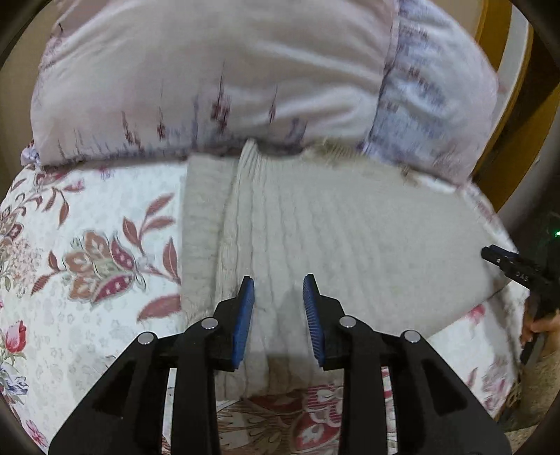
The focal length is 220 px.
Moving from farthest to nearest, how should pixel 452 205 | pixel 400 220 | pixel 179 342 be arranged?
1. pixel 452 205
2. pixel 400 220
3. pixel 179 342

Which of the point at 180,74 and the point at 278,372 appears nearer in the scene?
the point at 278,372

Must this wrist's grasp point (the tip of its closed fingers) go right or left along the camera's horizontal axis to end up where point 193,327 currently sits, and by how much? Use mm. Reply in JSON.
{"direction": "left", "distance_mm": 32}

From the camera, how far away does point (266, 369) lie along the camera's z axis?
0.108m

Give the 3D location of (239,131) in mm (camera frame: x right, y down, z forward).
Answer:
(-43, -109, 220)

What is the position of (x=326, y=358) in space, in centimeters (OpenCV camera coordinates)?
(1.6, 4.4, 6.4)

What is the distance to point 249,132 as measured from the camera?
0.226 m

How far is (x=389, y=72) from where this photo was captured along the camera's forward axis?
254 mm

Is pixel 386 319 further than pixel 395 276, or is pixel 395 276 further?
pixel 395 276

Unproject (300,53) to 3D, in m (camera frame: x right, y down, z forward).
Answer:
(0.022, -0.182, 0.168)

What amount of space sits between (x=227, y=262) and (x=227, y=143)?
15.8cm

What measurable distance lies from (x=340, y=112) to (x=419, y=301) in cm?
22.6

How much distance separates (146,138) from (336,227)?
0.705 ft

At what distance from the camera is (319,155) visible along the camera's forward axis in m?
0.254

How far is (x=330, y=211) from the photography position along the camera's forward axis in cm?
19.6

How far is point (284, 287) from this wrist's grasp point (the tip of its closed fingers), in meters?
0.012

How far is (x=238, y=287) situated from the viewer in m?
0.130

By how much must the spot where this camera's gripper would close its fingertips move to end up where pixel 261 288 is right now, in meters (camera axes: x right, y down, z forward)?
(-0.011, 0.003, 0.007)

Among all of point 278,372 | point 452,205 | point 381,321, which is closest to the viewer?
point 278,372

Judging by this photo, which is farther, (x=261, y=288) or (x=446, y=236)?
(x=446, y=236)

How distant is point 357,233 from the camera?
0.185 meters

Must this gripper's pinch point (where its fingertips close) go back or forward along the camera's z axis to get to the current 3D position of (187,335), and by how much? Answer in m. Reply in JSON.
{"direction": "back", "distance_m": 0.062}

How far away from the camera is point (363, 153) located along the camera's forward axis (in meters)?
0.298

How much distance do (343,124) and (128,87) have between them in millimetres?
248

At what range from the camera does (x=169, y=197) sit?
7.55 inches

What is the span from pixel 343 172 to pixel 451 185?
0.381 m

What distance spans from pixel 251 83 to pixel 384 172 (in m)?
0.235
